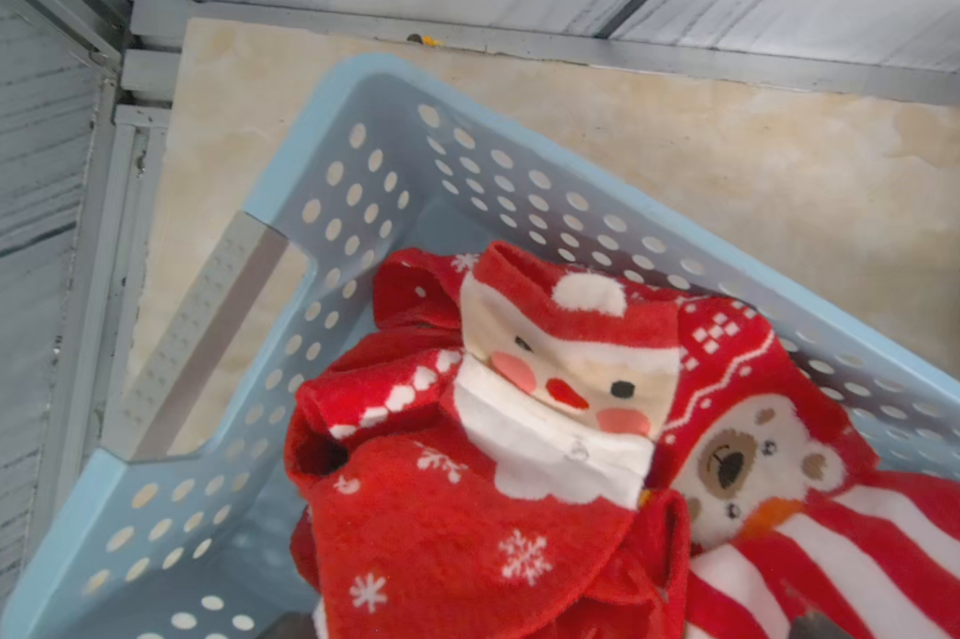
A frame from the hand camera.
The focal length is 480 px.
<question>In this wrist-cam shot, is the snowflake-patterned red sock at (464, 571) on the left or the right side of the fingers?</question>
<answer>Left</answer>
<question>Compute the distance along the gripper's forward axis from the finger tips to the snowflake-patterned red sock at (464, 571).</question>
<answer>Around 1.4 inches</answer>
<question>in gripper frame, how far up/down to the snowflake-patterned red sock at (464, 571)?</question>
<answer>Down 1.0 inches</answer>
